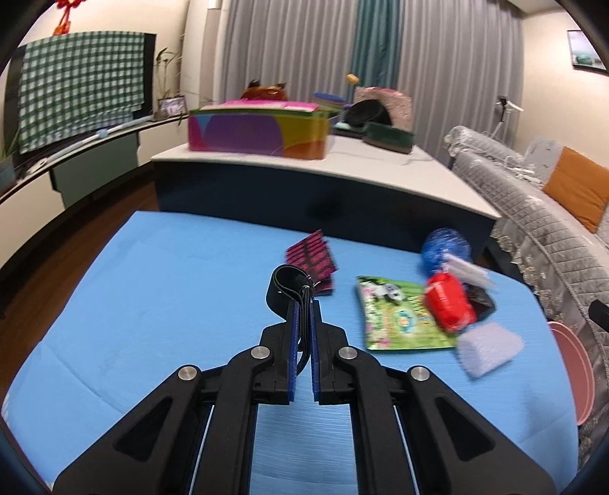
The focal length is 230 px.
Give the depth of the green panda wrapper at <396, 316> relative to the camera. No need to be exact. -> 21 cm
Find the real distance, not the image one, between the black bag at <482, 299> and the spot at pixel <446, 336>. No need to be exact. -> 8 cm
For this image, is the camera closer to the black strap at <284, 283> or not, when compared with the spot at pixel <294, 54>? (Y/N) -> Y
